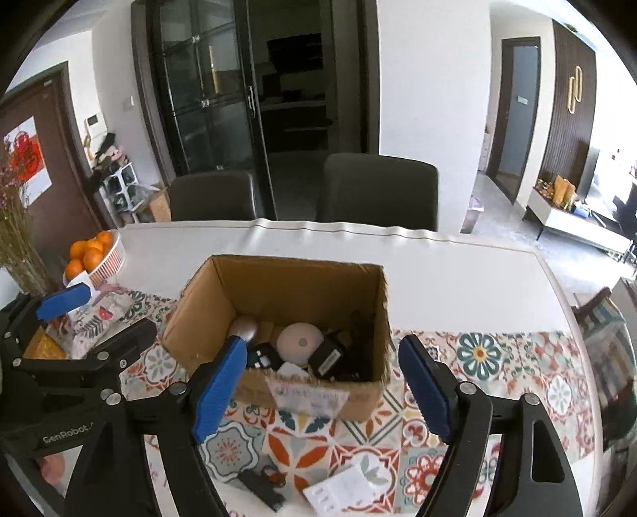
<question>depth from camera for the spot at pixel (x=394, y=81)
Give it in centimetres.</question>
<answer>90.6 cm</answer>
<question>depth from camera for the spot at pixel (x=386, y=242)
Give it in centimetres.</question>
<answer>55.5 cm</answer>
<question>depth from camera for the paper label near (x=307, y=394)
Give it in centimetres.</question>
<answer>20.9 cm</answer>
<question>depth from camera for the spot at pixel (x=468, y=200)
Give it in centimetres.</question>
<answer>129.3 cm</answer>
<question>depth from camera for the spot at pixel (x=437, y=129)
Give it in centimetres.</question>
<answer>104.0 cm</answer>
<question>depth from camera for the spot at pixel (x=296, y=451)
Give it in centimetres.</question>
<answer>26.2 cm</answer>
